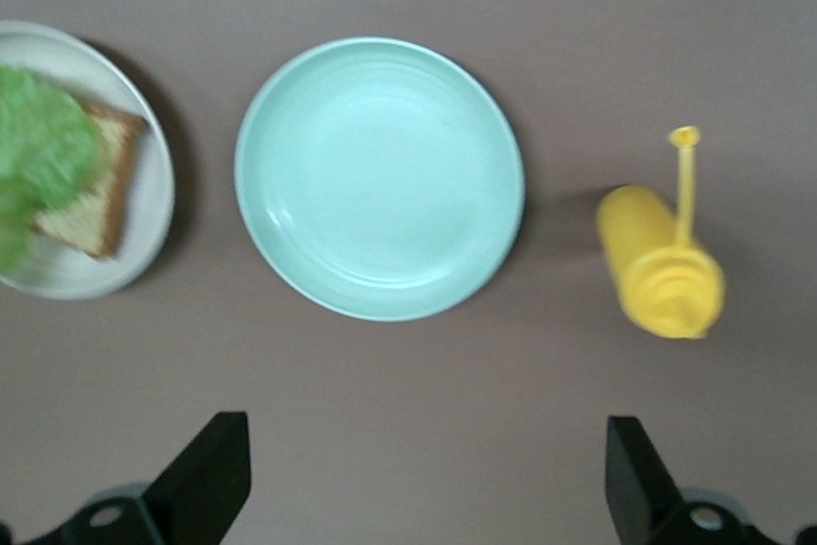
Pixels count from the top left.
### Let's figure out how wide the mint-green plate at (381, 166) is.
19.8 cm

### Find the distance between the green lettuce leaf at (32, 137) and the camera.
41.0 cm

